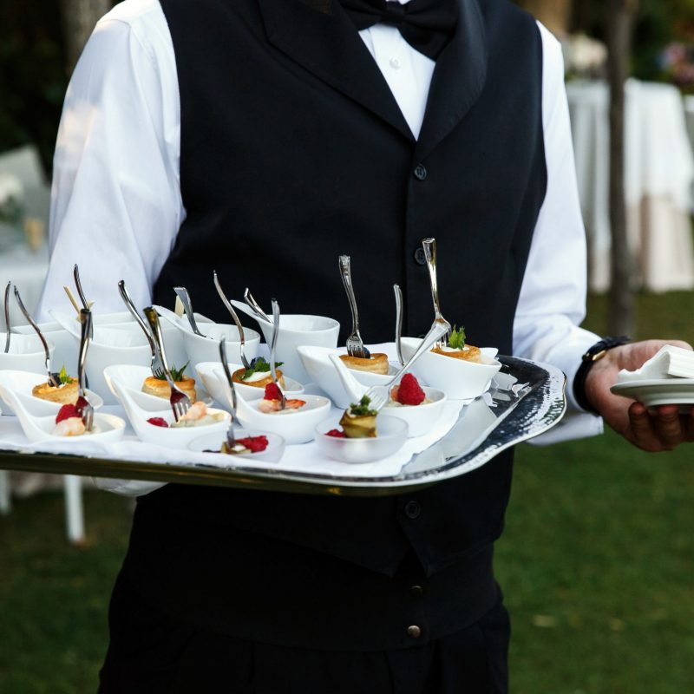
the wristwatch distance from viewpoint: 1.6 meters.
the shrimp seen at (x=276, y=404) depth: 1.3 meters.
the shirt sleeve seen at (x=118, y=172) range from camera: 1.5 meters.
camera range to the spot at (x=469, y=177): 1.6 meters.
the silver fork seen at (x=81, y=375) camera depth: 1.3 meters.
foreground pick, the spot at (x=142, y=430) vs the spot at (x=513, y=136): The spot at (x=142, y=430).
